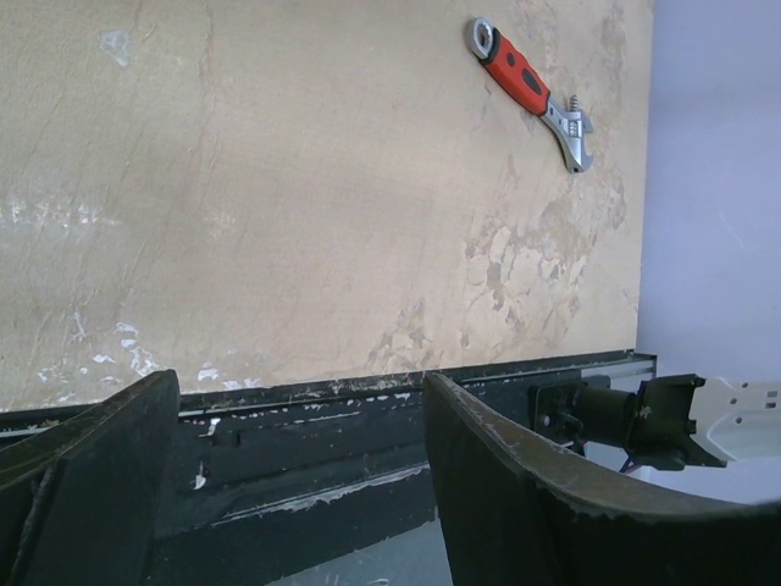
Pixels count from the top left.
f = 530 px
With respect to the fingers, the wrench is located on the right.
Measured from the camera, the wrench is 18.8in away.
